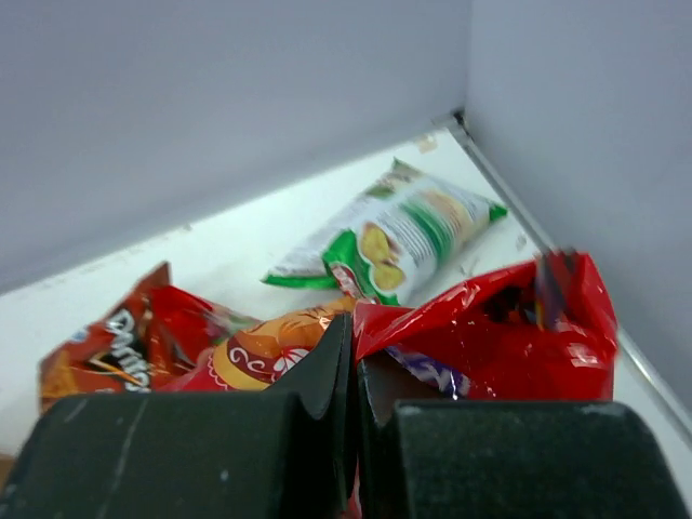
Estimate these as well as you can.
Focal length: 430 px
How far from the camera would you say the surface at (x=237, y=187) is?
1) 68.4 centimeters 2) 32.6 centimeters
1
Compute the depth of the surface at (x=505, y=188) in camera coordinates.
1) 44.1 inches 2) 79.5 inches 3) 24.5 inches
3
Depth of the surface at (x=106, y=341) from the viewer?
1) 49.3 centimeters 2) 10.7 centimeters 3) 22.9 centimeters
1
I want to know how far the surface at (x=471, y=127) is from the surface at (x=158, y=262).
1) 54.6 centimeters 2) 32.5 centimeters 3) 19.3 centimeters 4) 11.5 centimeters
1
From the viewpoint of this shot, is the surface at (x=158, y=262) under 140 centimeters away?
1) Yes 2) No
1
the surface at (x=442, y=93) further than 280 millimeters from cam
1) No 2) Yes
2
